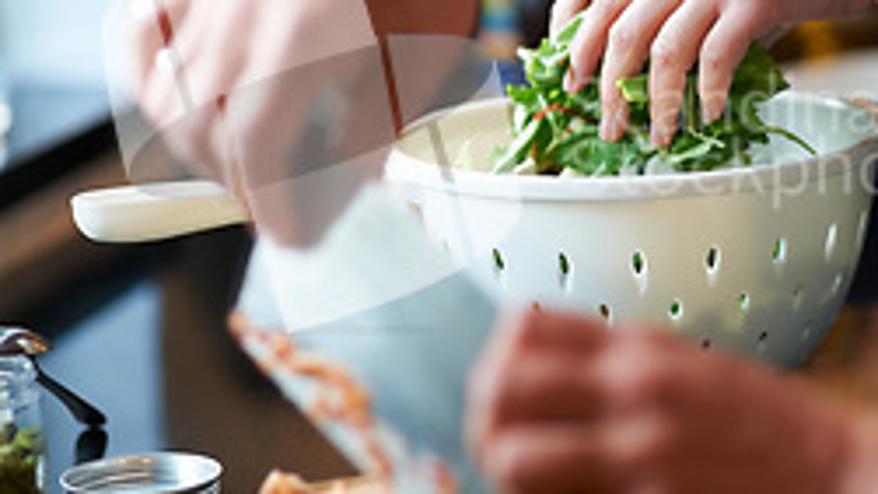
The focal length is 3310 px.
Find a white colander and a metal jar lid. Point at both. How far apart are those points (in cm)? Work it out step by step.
White colander: pixel (662, 225), depth ≈ 155.8 cm
Metal jar lid: pixel (141, 485), depth ≈ 155.7 cm
Difference across the image ≈ 27.4 cm
Depth difference = 155.8 − 155.7 = 0.1 cm
Total distance = √(difference across the image² + depth difference²) = √(27.4² + 0.1²) = 27.4 cm
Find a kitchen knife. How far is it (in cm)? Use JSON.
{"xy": [365, 359], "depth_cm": 131.0}
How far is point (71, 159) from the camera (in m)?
2.31
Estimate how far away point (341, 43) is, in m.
1.23
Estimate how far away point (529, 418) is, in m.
1.20
